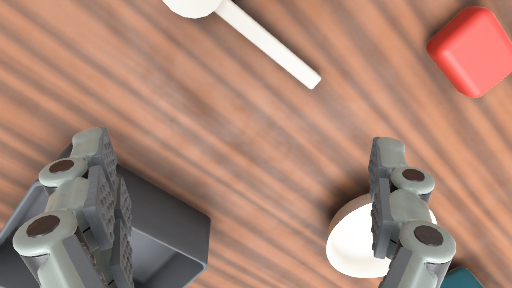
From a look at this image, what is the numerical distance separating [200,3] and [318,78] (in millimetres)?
103

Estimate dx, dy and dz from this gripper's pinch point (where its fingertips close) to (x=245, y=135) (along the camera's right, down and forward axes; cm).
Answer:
(-0.5, -1.5, 12.6)

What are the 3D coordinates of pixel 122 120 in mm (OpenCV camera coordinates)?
(-112, -20, 256)

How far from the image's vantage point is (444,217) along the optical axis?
341 millimetres

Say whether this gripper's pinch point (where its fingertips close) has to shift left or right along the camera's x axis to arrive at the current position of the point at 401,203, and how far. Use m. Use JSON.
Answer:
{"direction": "right", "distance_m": 0.054}

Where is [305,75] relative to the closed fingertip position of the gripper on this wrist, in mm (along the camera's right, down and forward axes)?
(43, -61, 92)

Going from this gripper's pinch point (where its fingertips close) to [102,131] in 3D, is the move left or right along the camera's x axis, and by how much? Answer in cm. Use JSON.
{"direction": "left", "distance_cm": 6.0}

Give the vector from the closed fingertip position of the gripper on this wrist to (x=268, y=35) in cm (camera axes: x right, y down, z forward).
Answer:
(1.4, -8.6, 7.5)

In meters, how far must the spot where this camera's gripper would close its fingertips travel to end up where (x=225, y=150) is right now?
0.13

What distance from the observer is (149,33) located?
224 mm

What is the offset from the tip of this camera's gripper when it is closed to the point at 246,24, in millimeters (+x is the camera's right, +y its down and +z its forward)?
(-2, -92, 70)

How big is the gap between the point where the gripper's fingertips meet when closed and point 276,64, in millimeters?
121

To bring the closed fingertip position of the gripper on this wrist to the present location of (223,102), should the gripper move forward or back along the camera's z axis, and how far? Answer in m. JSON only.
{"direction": "forward", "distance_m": 0.109}

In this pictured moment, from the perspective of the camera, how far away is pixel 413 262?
3.28 inches

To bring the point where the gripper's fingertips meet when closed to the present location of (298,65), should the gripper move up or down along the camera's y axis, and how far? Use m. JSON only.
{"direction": "up", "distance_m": 0.068}

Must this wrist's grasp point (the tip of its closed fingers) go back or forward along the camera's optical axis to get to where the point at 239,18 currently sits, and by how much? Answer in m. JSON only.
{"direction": "forward", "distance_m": 0.068}

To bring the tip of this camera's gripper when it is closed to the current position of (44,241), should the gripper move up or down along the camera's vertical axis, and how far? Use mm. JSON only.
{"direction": "down", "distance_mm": 17}

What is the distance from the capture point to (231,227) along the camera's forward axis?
326 millimetres
